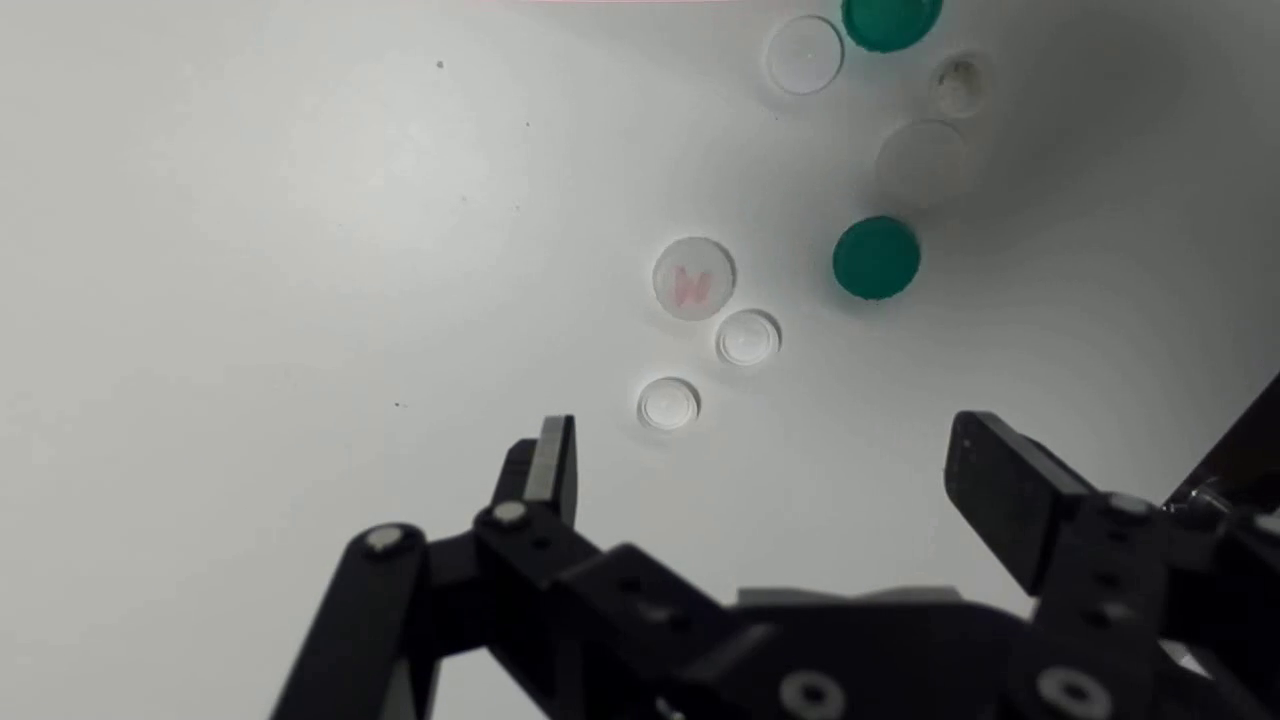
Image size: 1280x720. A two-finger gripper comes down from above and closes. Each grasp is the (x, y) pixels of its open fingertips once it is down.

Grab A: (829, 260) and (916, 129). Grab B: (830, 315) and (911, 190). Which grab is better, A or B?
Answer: B

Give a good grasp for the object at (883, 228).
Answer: [[834, 307], [913, 202]]

